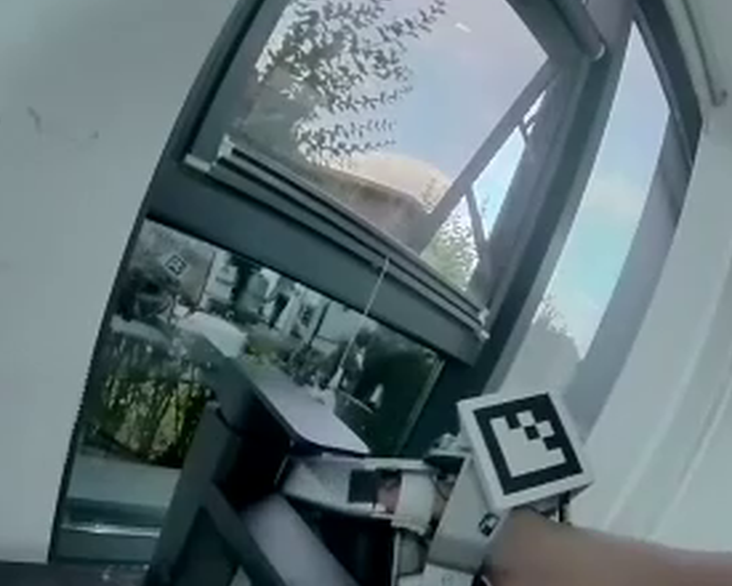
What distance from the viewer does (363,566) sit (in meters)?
0.203

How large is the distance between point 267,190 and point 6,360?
1.405ft

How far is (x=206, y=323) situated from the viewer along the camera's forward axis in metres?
0.641

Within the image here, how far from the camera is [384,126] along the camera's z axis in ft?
2.388

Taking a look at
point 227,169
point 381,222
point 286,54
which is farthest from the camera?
point 381,222

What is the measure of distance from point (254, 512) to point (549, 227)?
94.7 cm

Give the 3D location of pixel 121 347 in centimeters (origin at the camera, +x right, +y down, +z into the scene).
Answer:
(-39.1, 6.9, 57.3)

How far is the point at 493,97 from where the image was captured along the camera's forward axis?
2.911ft

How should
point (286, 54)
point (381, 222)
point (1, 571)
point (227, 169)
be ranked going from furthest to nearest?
point (381, 222)
point (286, 54)
point (227, 169)
point (1, 571)

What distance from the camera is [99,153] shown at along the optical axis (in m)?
0.204

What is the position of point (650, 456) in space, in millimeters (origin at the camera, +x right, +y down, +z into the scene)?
(1144, 552, 1367)

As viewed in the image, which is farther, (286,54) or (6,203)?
(286,54)

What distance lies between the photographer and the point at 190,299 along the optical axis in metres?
0.617

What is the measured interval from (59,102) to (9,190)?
0.056 metres

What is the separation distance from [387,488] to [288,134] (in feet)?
1.816

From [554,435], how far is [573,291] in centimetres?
122.1

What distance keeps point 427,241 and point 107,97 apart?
26.62 inches

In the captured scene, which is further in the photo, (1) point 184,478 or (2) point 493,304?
(2) point 493,304

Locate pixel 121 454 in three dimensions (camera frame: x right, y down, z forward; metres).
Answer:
(-0.460, 0.283, 0.621)

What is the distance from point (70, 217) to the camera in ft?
0.650

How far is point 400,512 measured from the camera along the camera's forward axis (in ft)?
0.662

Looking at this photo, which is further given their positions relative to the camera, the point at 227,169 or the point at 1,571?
the point at 227,169

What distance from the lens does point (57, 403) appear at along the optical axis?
19.9 cm
